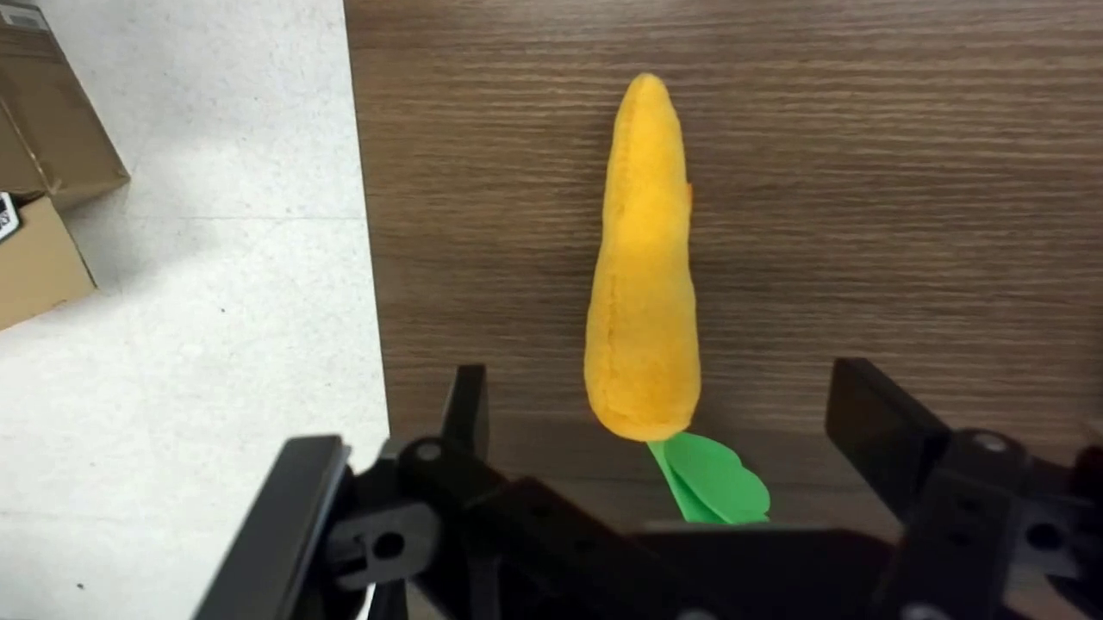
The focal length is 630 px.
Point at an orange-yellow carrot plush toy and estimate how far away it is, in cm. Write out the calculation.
Pixel: (641, 321)
Edges: (642, 74), (642, 441)
Size in pixels = 441 - 74 = 367 px
True size: about 10.9 cm
Depth = focal length * true size / size in pixels = 630 * 10.9 / 367 = 18.7 cm
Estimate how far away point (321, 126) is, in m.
0.957
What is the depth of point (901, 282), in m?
0.216
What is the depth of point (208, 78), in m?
0.963
